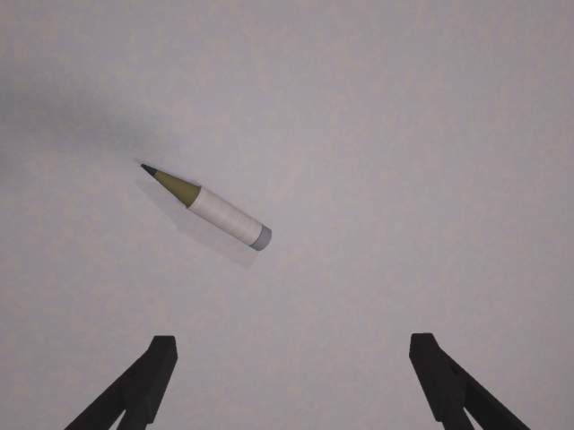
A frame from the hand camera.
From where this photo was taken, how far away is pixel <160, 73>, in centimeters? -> 22.4 cm
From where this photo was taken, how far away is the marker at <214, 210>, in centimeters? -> 24.0 cm
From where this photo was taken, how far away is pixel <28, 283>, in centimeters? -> 23.4 cm
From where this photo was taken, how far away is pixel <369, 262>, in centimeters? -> 31.0 cm
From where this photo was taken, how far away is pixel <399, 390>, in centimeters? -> 36.3 cm
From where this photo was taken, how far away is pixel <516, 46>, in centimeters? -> 29.4 cm
